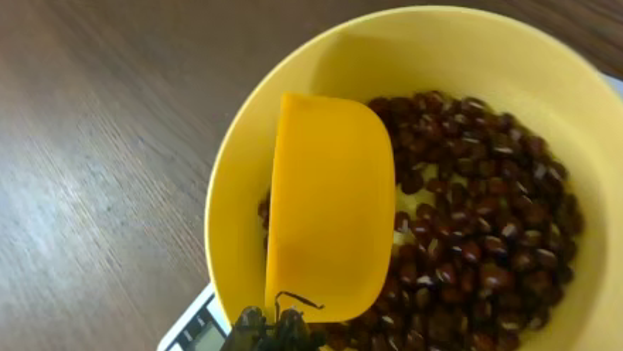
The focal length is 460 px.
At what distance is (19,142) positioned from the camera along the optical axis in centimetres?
30.5

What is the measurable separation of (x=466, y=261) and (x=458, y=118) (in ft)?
0.15

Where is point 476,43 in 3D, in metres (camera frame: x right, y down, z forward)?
(0.047, -0.038, 0.135)

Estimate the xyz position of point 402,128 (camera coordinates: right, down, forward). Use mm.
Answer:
(31, -16, 159)

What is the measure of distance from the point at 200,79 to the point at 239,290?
0.15 metres

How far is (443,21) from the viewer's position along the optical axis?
0.13m

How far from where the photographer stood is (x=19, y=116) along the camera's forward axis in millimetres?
310

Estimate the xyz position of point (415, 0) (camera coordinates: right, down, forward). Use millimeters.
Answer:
(50, -85, 225)

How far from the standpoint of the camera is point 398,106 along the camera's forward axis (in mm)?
160

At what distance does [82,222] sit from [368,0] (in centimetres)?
21.0

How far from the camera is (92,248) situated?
266 millimetres

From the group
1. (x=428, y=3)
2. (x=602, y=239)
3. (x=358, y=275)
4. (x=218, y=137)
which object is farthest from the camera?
(x=218, y=137)

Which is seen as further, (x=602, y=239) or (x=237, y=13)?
(x=237, y=13)

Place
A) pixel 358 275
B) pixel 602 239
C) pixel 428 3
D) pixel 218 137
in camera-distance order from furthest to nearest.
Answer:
pixel 218 137
pixel 428 3
pixel 602 239
pixel 358 275

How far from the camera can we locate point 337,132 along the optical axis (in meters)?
0.12

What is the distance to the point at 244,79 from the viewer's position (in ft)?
0.82

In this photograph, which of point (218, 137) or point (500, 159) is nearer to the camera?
point (500, 159)

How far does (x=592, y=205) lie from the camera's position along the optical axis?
0.14 meters

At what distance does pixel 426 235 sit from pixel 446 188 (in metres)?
0.02

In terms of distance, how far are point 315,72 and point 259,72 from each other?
0.10 meters

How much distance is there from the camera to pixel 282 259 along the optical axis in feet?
0.36

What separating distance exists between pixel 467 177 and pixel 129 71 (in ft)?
0.72
